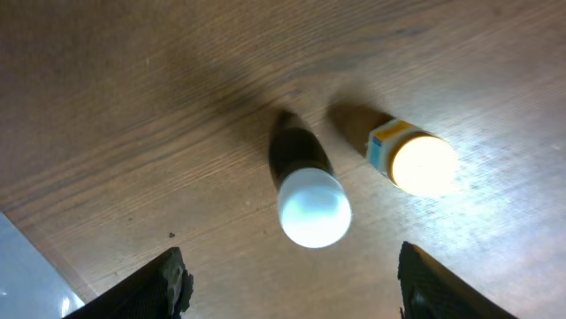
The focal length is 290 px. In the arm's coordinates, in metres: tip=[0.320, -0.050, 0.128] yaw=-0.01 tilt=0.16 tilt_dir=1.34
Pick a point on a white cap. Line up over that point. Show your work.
White cap: at (315, 211)
Where the gripper would land: (278, 226)
Error right in the picture ≈ 0.015 m
Error up in the picture ≈ 0.007 m
Picture right, in the arm's axes = (cos(yaw), sin(yaw)) = (cos(-0.01), sin(-0.01)) = (1.000, -0.010)
Picture up, in the arm's axes = (-sin(yaw), cos(yaw)) = (0.010, 1.000)
Move = error right · picture right + error up · picture up = 0.015 · (1.000, -0.010) + 0.007 · (0.010, 1.000) = (0.015, 0.007) m
Goal = tip + move = (0.320, -0.050) + (0.015, 0.007) = (0.335, -0.043) m
Distance to move = √(0.015² + 0.007²) = 0.017 m
Already lined up (within 0.02 m)? 0.017 < 0.02, so yes
